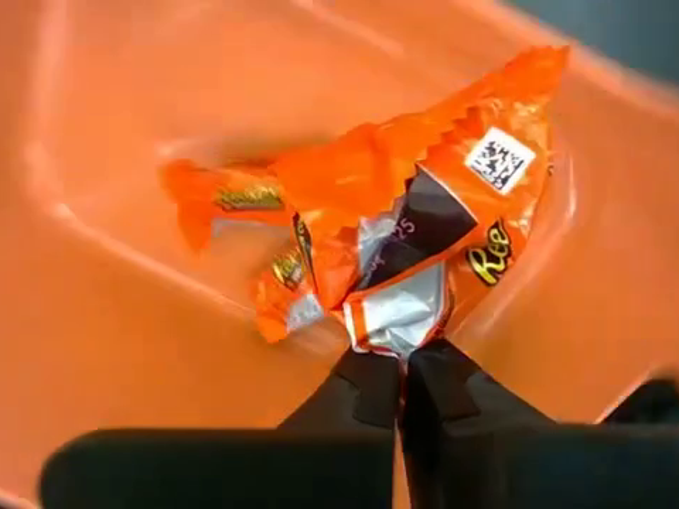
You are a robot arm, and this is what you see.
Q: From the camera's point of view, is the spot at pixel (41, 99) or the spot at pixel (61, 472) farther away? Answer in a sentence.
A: In this photo, of the spot at pixel (61, 472) and the spot at pixel (41, 99), the more distant one is the spot at pixel (41, 99).
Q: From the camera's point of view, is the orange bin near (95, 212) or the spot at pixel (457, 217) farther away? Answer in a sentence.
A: In this photo, of the spot at pixel (457, 217) and the orange bin near (95, 212), the more distant one is the orange bin near (95, 212).
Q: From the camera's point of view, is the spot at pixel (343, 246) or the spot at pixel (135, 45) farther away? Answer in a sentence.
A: In this photo, of the spot at pixel (135, 45) and the spot at pixel (343, 246), the more distant one is the spot at pixel (135, 45).
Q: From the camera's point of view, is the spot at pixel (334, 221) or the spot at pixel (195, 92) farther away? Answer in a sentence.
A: In this photo, of the spot at pixel (195, 92) and the spot at pixel (334, 221), the more distant one is the spot at pixel (195, 92).
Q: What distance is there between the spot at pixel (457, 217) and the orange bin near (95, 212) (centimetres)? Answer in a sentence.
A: Measured in 3D, the distance from the spot at pixel (457, 217) to the orange bin near (95, 212) is 18.9 cm.
